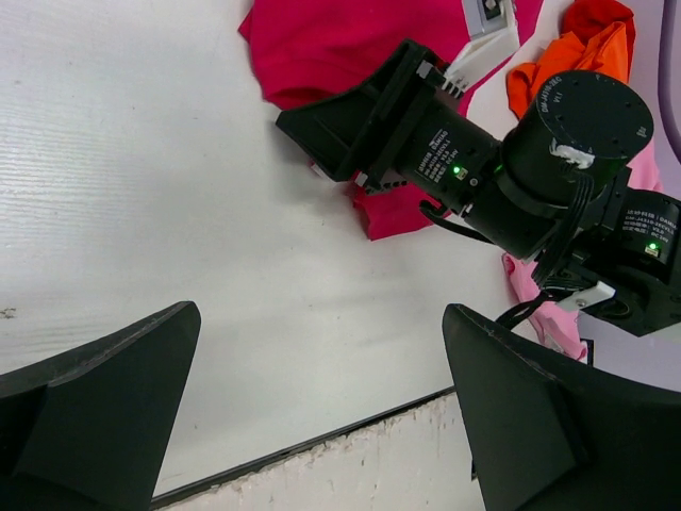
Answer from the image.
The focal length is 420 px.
what's the real distance the spot at pixel x=557, y=52 to the spot at pixel x=49, y=53
(in centimeters) Digits only.
63.7
For the log: distance between the spot at pixel x=239, y=487 and the spot at pixel x=618, y=125 in centimeters? Digits only.
34.5
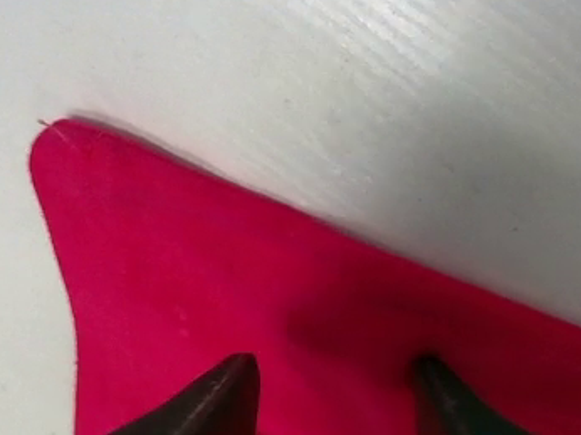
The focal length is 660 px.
what's the real distance the spot at pixel x=135, y=304 to the spot at pixel x=187, y=214
(in centimeters) Digits only.
4.0
For the log: distance between the spot at pixel x=61, y=429 and the spot at pixel x=54, y=242 in centimeters? Digits only.
9.1
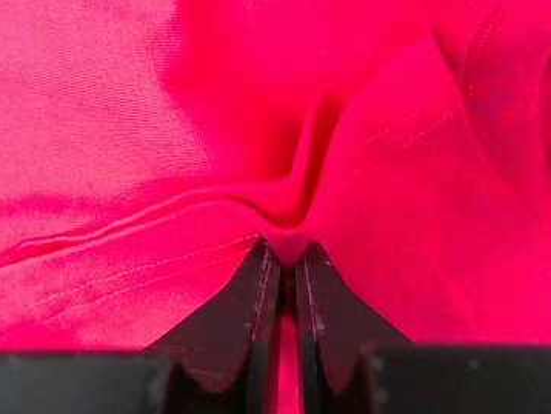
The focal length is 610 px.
what's the real distance the spot at pixel x=71, y=276 to the spot at pixel x=293, y=153
(in centimeters) Digits only.
6.6
For the log: distance between the spot at pixel x=259, y=31 and the spot at pixel x=111, y=105 in centimeters? Digits only.
4.1
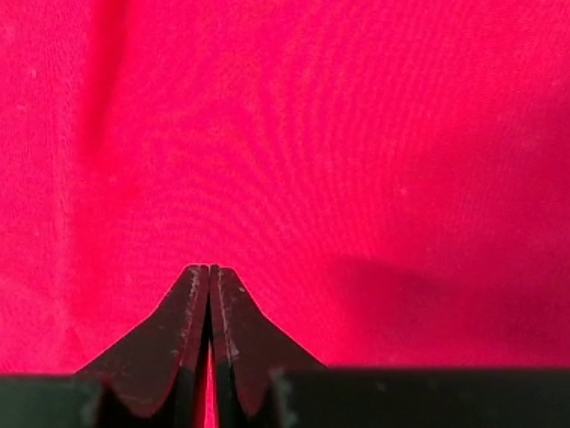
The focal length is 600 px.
what's the real distance the spot at pixel x=250, y=339 to the spot at pixel x=513, y=97
(in centimeters) Digits only.
12.6
For the log: distance between the spot at pixel x=484, y=342 and the spot at pixel x=330, y=321 in centimeters? Digits only.
4.9
